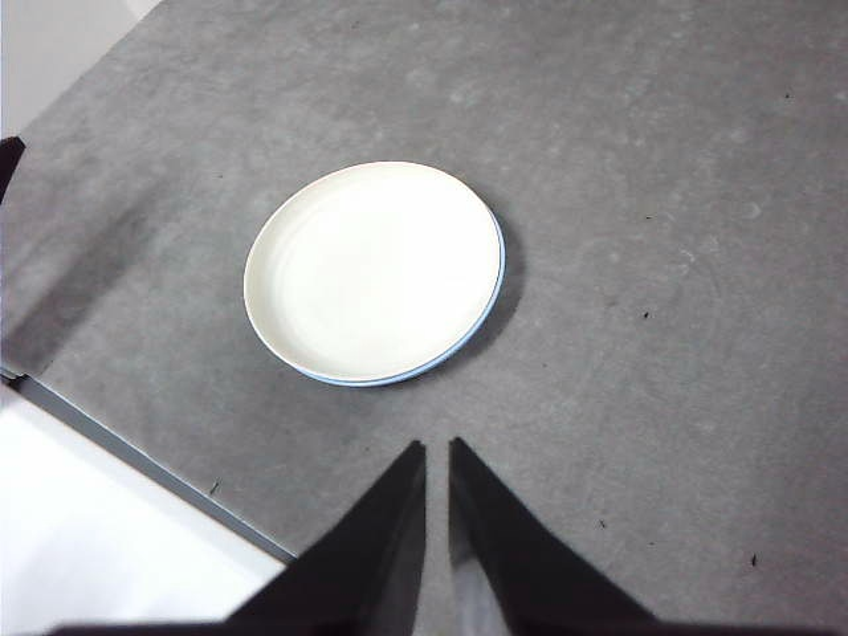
<question>For a 43 cm opening, is the blue plate located at 497,284 narrow enough?</question>
<answer>Yes.</answer>
<question>Out of the white plate located at 374,269 and the desk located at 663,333, which one is the farther away?</question>
<answer>The white plate.</answer>
